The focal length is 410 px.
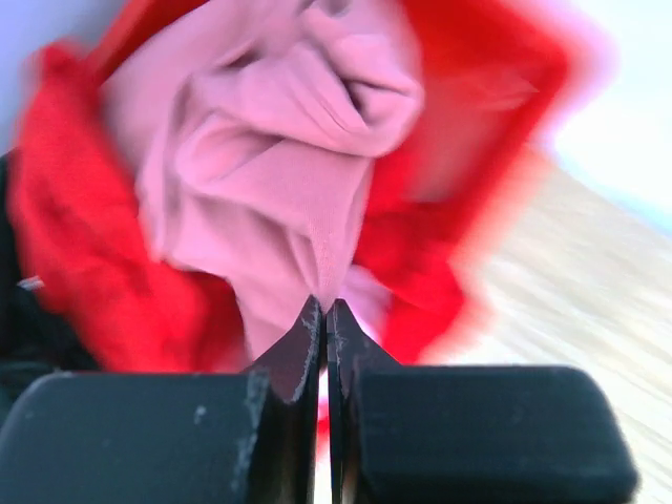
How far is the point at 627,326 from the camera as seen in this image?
377 millimetres

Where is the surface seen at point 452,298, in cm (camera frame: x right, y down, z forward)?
(7.4, 2.9, 26.6)

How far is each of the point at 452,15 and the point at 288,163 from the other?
207 mm

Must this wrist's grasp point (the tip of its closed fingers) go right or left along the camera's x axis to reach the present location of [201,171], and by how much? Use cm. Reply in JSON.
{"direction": "left", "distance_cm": 5.9}

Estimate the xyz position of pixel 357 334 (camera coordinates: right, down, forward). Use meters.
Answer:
(0.005, 0.020, 0.105)

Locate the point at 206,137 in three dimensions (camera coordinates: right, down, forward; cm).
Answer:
(-6.0, -5.4, 18.9)

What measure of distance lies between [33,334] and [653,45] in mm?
433

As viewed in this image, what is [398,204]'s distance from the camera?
1.054ft

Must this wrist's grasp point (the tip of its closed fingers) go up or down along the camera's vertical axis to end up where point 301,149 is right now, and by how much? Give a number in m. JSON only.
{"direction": "up", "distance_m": 0.064}

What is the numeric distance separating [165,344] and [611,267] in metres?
0.383

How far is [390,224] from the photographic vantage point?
307 mm

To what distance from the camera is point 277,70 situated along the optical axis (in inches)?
7.33

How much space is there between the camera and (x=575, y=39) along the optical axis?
0.285m

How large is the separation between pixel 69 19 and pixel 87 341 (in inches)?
8.75

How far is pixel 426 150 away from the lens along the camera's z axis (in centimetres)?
33.5

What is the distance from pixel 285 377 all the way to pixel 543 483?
2.14 inches

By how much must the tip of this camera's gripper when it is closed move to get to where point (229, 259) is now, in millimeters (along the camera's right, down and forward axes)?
(-48, -16, 47)

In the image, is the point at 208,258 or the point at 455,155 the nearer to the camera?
the point at 208,258

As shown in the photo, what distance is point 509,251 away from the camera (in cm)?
37.3

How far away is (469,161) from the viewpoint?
32.7 centimetres

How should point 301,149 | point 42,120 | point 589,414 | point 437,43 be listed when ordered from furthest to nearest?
point 437,43 → point 42,120 → point 301,149 → point 589,414

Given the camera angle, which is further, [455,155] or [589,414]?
[455,155]

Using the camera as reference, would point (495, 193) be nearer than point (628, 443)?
Yes

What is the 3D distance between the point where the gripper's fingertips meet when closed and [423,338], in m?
0.130

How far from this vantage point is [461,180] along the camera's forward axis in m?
0.328

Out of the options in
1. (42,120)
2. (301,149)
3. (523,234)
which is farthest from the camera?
(523,234)

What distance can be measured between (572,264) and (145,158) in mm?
359
